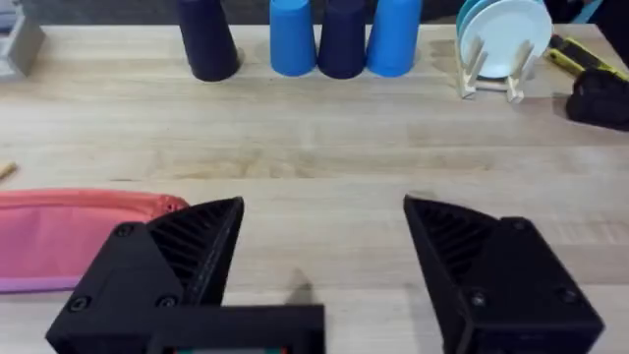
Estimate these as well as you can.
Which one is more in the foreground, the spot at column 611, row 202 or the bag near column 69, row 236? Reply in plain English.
The closer one is the bag near column 69, row 236.

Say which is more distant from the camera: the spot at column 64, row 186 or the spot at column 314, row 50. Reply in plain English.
The spot at column 314, row 50 is deeper.

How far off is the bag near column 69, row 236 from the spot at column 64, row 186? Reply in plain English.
They're about 140 mm apart.

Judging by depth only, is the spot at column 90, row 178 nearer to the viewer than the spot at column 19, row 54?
Yes.

